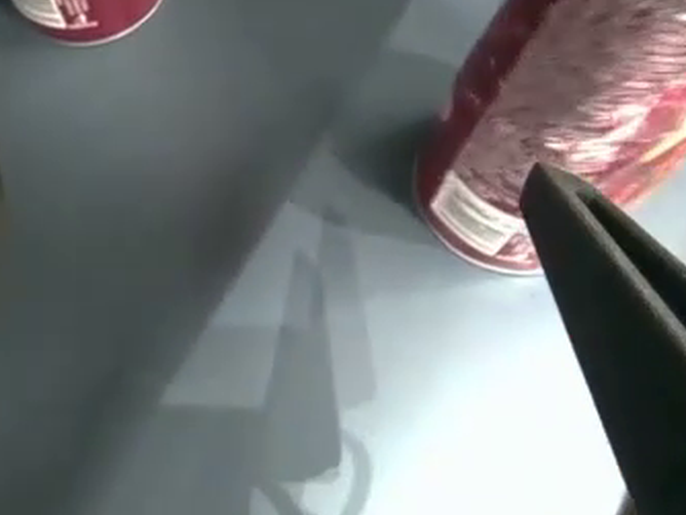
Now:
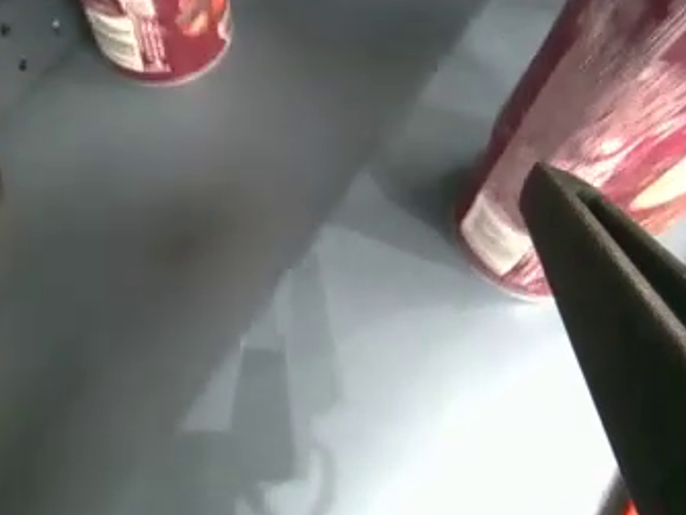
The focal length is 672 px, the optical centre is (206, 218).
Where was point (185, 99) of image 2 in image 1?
[118, 59]
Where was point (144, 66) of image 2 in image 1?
[66, 22]
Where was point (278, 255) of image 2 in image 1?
[231, 239]
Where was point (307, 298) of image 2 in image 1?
[265, 288]
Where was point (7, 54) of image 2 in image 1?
out of view
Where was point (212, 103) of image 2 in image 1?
[149, 63]
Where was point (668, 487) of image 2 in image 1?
on the gripper
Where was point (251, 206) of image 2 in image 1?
[198, 183]
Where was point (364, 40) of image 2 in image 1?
out of view
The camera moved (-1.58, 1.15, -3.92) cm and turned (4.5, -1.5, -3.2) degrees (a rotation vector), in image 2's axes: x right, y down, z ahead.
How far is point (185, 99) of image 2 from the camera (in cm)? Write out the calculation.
Same point in image 1: (118, 59)
Lens distortion: small
Without the rotation = (118, 59) rotated by (-4.5, 1.5, 3.2) degrees = (144, 110)
Parallax in x = 144 - 185 = -41 px
Pixels from centre = 144 - 206 = -62 px
Depth = (focal length · move right - pixels from centre · move ahead) / parallax = (672 · (-1.58) - (-62) · (-3.92)) / (-41) = (-1061.76 - 243.04) / (-41) = -1304.8 / (-41) = 31.8 cm
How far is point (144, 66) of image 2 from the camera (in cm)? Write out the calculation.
Same point in image 1: (66, 22)
Lens distortion: small
Without the rotation = (66, 22) rotated by (-4.5, 1.5, 3.2) degrees = (96, 72)
Parallax in x = 96 - 144 = -48 px
Pixels from centre = 96 - 206 = -110 px
Depth = (focal length · move right - pixels from centre · move ahead) / parallax = (672 · (-1.58) - (-110) · (-3.92)) / (-48) = (-1061.76 - 431.2) / (-48) = -1492.96 / (-48) = 31.1 cm
